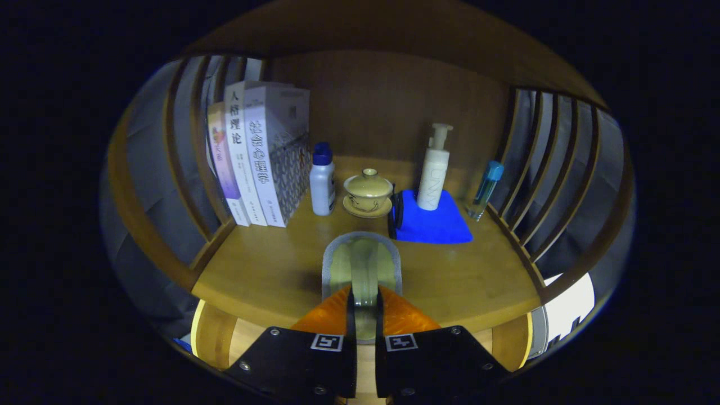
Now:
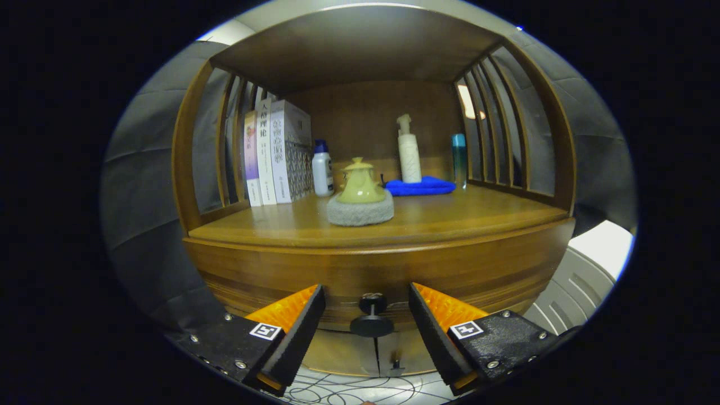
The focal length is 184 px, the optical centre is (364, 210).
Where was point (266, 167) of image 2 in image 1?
[248, 185]
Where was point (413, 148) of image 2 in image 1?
[441, 170]
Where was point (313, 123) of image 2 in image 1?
[313, 100]
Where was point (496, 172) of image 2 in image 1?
[518, 220]
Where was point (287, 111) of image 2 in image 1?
[270, 104]
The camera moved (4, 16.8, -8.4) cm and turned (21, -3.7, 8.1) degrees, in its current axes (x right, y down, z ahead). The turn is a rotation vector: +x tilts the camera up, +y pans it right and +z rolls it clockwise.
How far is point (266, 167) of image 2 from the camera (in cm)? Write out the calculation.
Match in image 1: (248, 185)
Lens distortion: too large to triangulate
Estimated depth ≈ 32.0 cm
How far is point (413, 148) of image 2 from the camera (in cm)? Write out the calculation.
Match in image 1: (441, 170)
Lens distortion: too large to triangulate
Estimated depth ≈ 38.5 cm
